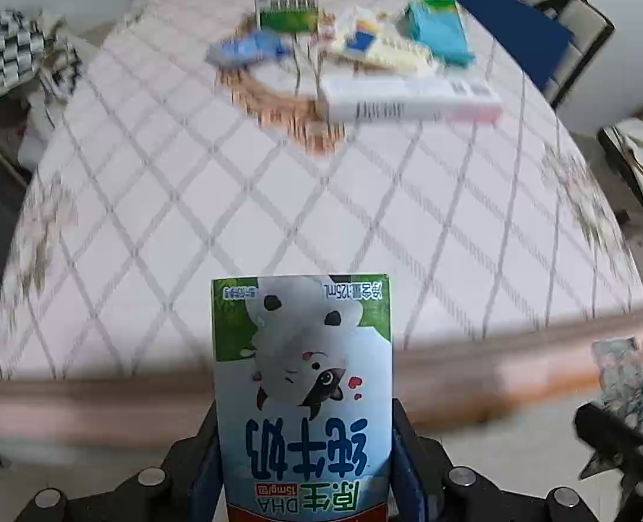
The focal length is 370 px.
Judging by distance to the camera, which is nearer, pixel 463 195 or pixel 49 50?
pixel 463 195

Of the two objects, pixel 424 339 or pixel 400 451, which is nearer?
pixel 400 451

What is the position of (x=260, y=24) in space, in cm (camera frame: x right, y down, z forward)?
(-7.9, -33.8, 43.2)

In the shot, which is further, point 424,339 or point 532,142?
point 532,142

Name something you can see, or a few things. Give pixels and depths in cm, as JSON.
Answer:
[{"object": "small milk carton", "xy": [303, 414], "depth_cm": 8.7}, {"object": "teal packet", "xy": [438, 31], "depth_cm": 43.9}, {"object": "long white toothpaste box", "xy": [411, 101], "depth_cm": 34.7}, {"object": "crumpled blue wrapper", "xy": [245, 50], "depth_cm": 40.0}, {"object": "table", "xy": [242, 216], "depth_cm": 29.5}, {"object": "flat yellowish box", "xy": [382, 47], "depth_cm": 42.9}]

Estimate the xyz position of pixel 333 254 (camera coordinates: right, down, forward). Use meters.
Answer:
(0.009, -0.005, 0.282)

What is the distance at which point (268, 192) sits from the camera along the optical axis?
30.8 centimetres

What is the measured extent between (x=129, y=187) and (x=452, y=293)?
0.984ft

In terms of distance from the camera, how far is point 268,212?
298mm

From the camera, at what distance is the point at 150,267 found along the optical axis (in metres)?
0.27

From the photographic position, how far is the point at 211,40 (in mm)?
443

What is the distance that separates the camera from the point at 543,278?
28.5 centimetres

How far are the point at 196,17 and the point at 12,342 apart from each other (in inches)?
21.80

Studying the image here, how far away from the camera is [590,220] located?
0.33m

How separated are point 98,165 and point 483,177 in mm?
390

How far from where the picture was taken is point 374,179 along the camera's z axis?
1.053ft

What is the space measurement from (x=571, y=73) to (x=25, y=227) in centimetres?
121.6

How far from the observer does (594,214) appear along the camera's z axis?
33.1 centimetres
